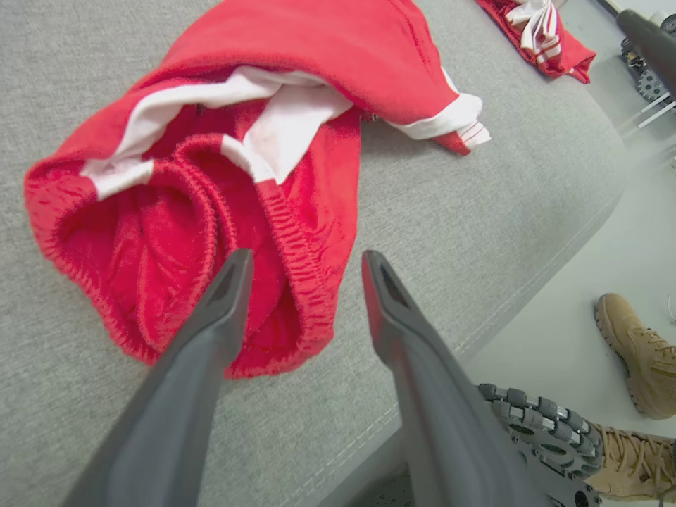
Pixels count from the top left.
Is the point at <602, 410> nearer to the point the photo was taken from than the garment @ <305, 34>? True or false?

false

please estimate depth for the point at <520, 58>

406 millimeters

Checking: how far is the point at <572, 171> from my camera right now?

363 millimeters

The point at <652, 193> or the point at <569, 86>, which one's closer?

the point at <569, 86>

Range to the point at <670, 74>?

207 millimeters

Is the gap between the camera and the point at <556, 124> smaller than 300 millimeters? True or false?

false

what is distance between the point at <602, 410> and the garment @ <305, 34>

947 millimeters

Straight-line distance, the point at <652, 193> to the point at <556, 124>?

1513 millimeters

